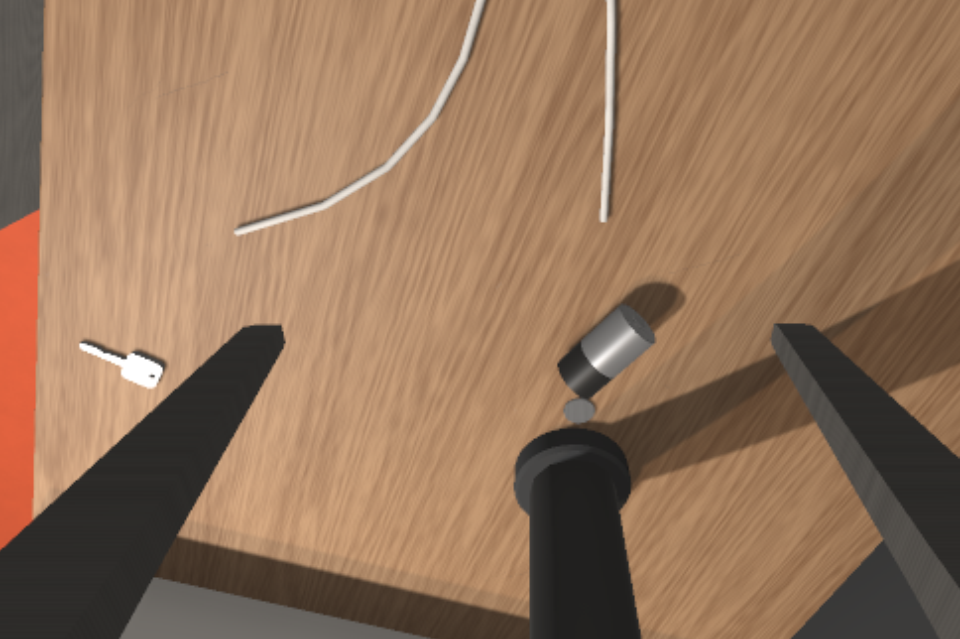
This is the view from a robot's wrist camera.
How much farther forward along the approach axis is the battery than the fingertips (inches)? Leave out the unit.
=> 8.3
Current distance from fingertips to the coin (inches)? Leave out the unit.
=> 13.4
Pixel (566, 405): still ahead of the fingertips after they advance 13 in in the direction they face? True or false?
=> false
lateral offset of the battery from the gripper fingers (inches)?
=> 2.0 right
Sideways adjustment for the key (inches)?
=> 11.0 left
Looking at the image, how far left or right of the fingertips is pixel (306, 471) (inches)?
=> 6.9 left
